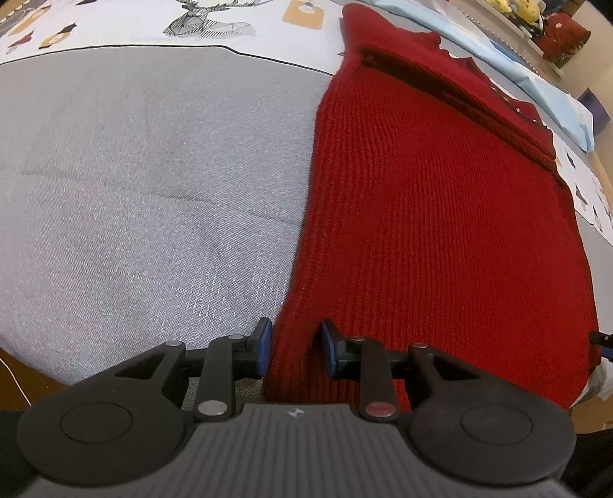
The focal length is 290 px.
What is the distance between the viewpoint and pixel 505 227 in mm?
231

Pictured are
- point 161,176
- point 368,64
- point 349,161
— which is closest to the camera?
point 161,176

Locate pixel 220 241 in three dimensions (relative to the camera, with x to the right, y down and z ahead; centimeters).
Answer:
(-5.0, -1.0, 17.7)

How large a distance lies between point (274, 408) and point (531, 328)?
9.86 inches

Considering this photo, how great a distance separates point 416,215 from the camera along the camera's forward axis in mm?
207

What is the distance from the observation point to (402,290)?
0.576 ft

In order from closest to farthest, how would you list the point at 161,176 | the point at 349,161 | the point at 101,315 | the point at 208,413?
the point at 208,413 → the point at 101,315 → the point at 161,176 → the point at 349,161

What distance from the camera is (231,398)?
0.07 m

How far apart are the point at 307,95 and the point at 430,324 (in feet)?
0.74

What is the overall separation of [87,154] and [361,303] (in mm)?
232

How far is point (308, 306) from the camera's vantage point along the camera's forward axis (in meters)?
0.16

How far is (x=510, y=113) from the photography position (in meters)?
0.32

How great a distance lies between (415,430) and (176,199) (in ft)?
0.60

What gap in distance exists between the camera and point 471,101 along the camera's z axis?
27.6cm

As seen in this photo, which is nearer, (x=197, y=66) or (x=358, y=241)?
(x=358, y=241)

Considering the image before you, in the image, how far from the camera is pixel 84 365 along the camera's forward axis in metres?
0.13

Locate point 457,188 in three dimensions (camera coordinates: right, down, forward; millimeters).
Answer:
(146, -63, 230)

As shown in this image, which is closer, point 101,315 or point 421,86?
point 101,315

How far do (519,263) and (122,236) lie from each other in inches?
13.09

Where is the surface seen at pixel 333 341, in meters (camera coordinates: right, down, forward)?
(0.014, 0.034, 0.111)

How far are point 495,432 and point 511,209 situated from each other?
0.29 metres

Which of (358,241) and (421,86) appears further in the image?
(421,86)

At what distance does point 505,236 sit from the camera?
0.23 metres
